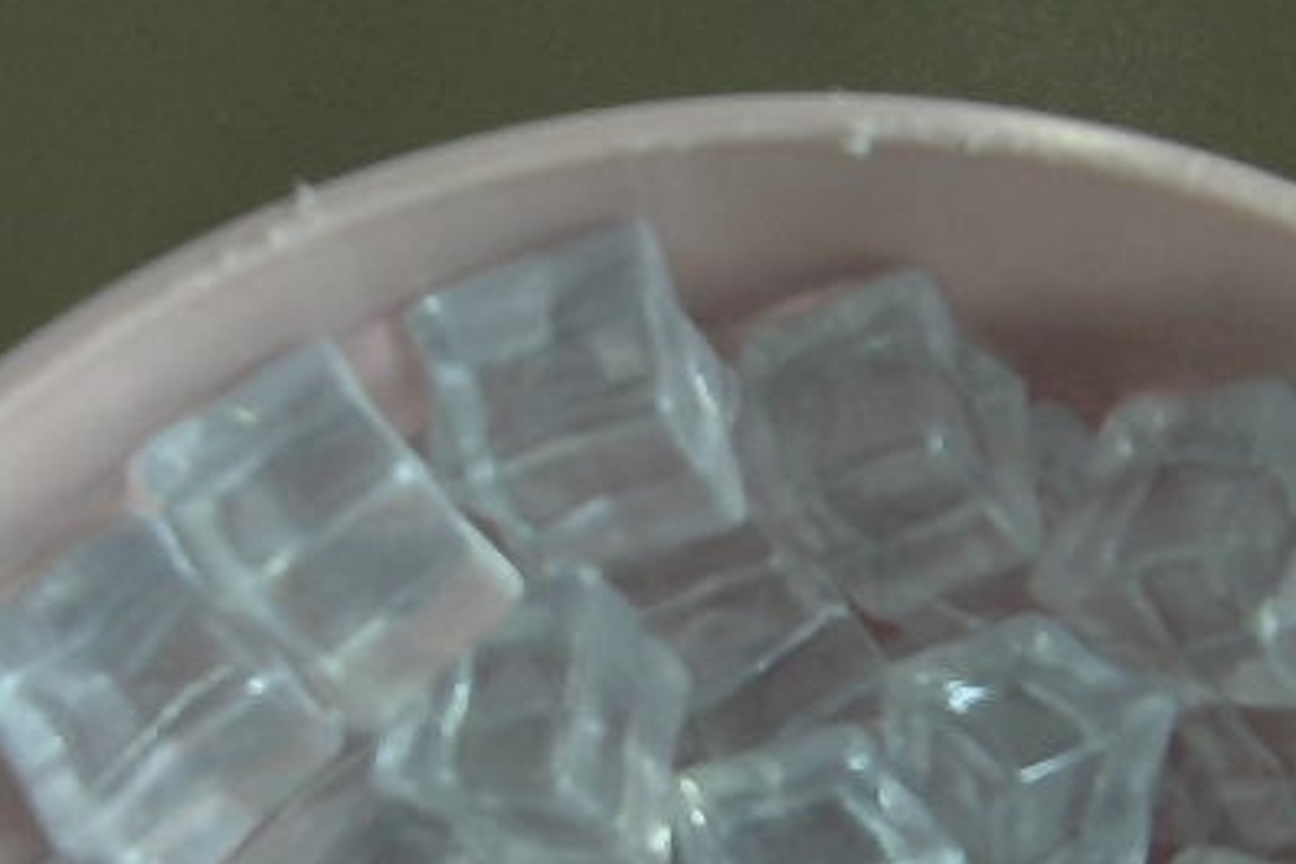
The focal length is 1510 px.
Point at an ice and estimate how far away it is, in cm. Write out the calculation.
Location: (148, 721)
Edges: (15, 592), (248, 831)
Size in the image = √((248 - 15)² + (831 - 592)²) = 334 px
True size ≈ 2.9 cm
Depth = focal length × true size / size in the image = 1510 × 2.9 / 334 = 13.1 cm
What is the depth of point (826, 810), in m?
0.147
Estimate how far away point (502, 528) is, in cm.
13.5
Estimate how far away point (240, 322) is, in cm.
11.8
